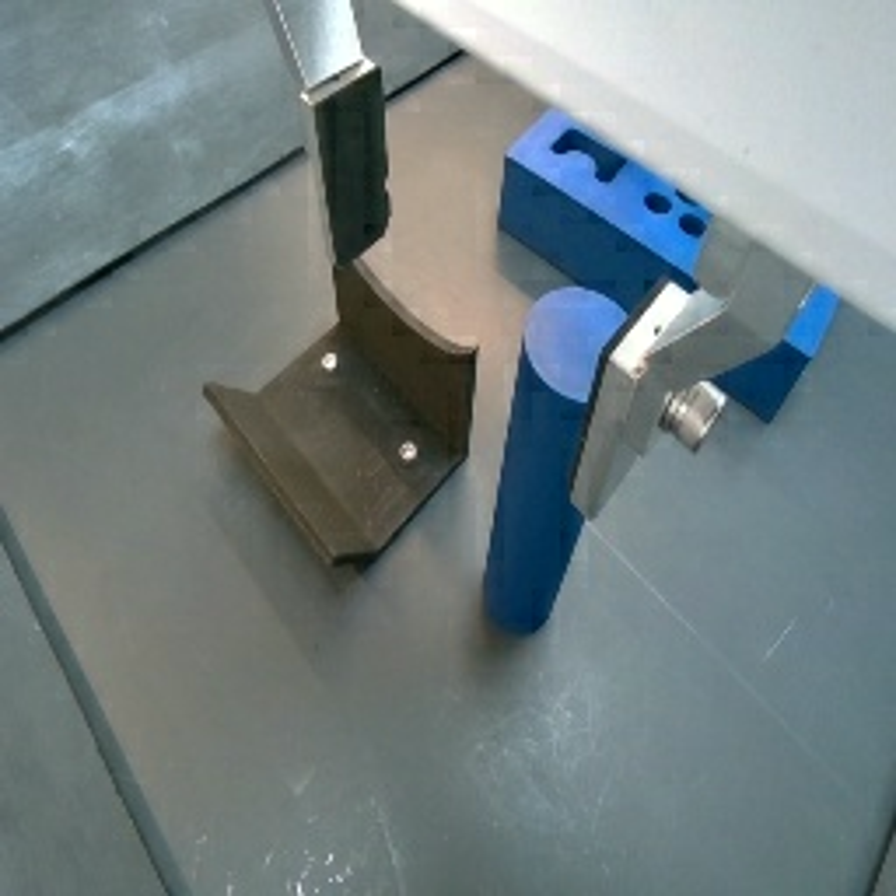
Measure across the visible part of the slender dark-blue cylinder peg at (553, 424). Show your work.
Actual span ≈ 15.2 cm
Opposite edges: (510, 630), (582, 287)
Apparent span = √((582 - 510)² + (630 - 287)²) = 350 px
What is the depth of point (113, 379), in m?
0.366
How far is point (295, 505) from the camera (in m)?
0.285
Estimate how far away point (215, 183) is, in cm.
44.2
